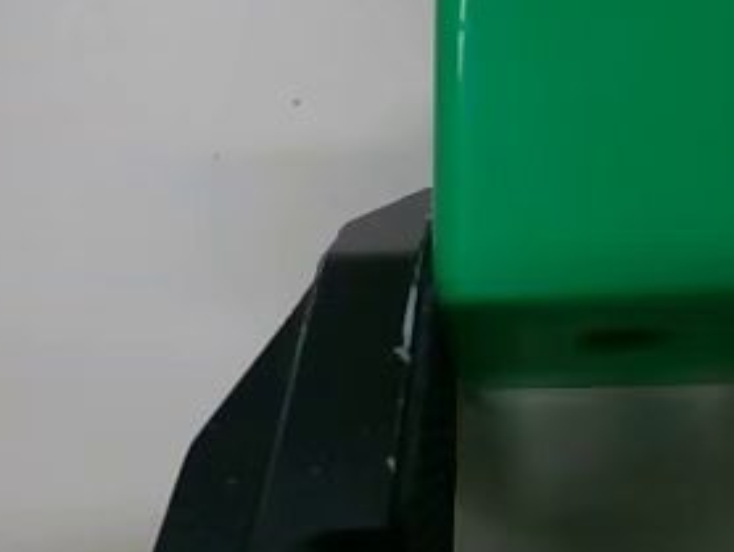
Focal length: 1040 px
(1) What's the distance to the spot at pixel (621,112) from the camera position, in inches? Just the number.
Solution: 2.9
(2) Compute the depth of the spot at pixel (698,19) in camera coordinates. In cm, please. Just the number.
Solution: 7.4
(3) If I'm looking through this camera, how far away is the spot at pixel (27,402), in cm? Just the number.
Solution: 10.3
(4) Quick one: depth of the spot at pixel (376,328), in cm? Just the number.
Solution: 6.8
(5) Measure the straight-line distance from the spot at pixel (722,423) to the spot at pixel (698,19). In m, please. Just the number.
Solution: 0.036
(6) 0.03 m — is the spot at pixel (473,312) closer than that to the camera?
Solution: No
